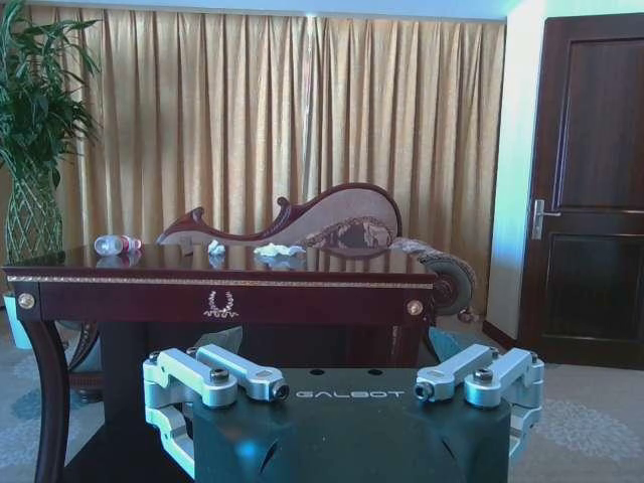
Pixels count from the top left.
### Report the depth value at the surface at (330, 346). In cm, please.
The depth of the surface at (330, 346) is 155.7 cm.

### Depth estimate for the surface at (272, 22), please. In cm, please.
In camera coordinates, the surface at (272, 22) has a depth of 301.3 cm.

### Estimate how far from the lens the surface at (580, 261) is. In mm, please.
The estimated depth of the surface at (580, 261) from the camera is 2323 mm.

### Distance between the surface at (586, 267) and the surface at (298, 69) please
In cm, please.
The actual distance between the surface at (586, 267) and the surface at (298, 69) is close to 241.2 cm.

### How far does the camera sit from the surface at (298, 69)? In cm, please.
The surface at (298, 69) has a depth from the camera of 305.7 cm.

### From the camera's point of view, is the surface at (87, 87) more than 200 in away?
No.

